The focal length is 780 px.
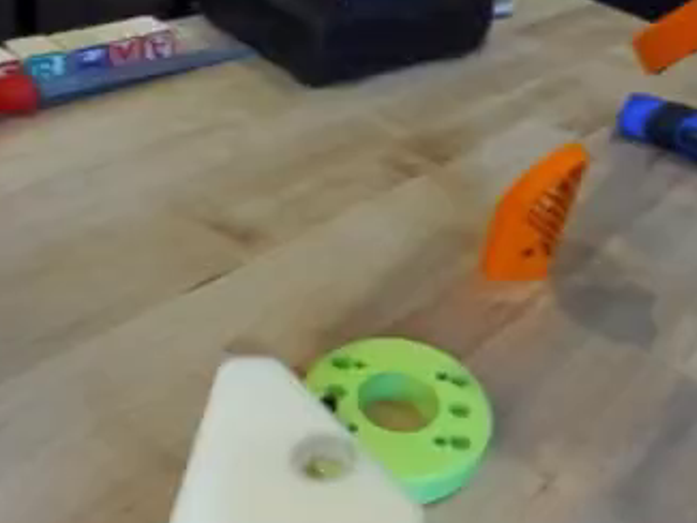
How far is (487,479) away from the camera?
1.147ft

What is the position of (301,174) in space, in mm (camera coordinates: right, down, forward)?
(-31, -60, 541)

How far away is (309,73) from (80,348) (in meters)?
0.338

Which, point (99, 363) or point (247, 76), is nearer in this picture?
point (99, 363)

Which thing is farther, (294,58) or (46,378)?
(294,58)

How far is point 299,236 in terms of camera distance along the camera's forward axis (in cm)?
48.3

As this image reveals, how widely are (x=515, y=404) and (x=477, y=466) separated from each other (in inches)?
1.94

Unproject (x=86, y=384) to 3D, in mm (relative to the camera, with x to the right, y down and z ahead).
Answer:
(-118, 56, 369)

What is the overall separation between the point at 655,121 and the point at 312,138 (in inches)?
11.39

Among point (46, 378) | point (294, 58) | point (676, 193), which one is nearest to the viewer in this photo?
point (46, 378)

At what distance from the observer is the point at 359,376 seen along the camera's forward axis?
1.200 feet

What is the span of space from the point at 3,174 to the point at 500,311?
1.026 ft

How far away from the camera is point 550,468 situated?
14.13 inches

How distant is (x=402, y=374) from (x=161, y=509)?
0.120 m

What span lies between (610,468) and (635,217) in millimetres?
247

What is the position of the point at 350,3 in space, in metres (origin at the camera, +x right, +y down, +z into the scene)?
(0.003, -0.216, 0.655)

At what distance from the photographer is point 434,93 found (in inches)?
26.78

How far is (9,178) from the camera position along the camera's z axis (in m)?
0.496

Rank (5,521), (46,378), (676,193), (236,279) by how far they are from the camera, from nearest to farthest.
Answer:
1. (5,521)
2. (46,378)
3. (236,279)
4. (676,193)

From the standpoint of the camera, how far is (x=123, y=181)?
509 mm

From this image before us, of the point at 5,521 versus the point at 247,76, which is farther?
the point at 247,76

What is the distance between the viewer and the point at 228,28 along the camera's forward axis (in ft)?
2.330

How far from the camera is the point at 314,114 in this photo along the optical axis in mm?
618
